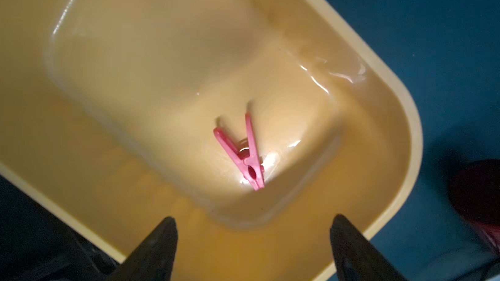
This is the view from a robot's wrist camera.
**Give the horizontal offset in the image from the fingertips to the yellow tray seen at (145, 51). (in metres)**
I'd say 0.080 metres left.

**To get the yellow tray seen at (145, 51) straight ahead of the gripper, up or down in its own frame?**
Move the gripper up.

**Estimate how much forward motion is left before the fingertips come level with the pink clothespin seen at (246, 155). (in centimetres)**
7.4 centimetres along the approach axis.

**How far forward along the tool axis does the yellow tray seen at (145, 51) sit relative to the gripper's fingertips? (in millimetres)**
Roughly 97 millimetres.

